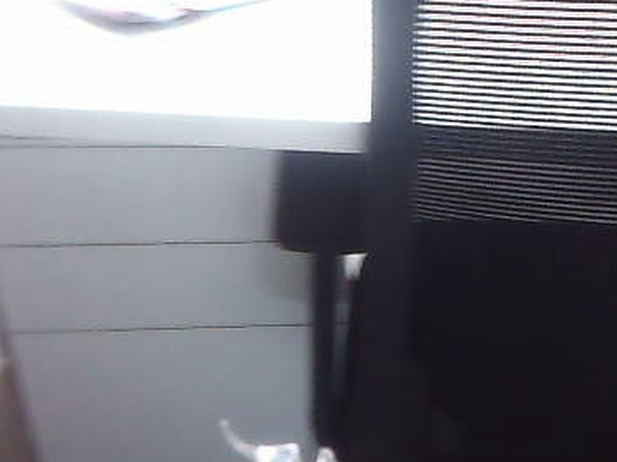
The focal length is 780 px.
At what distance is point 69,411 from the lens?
1053 mm

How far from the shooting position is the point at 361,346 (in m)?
0.558

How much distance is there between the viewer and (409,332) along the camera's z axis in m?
0.552

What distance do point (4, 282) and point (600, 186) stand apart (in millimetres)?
714

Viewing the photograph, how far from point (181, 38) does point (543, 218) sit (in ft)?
1.126

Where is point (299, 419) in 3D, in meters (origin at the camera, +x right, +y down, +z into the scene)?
(-0.010, 0.248, 1.057)

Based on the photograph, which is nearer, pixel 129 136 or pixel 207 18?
pixel 129 136

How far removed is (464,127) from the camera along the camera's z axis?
44.1 centimetres

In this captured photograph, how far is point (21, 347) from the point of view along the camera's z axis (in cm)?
99.3

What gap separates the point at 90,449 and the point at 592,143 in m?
0.860

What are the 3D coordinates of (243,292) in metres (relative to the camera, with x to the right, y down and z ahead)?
(-0.076, 0.072, 0.939)

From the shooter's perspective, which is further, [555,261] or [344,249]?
[344,249]

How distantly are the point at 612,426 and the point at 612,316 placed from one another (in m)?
0.106

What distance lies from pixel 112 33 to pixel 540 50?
39.5 centimetres

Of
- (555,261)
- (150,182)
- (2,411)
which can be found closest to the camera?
(555,261)

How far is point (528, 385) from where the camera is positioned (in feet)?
1.862

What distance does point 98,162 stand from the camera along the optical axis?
845 millimetres

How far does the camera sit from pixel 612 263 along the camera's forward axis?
497 millimetres

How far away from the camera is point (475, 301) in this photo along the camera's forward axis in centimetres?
52.8

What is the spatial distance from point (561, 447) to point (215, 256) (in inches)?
17.90

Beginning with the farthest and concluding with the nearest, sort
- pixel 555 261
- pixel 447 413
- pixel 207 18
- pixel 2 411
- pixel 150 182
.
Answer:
pixel 2 411 > pixel 150 182 > pixel 207 18 > pixel 447 413 > pixel 555 261

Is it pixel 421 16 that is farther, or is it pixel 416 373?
pixel 416 373

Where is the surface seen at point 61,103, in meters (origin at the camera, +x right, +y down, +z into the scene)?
(-0.170, -0.088, 0.552)
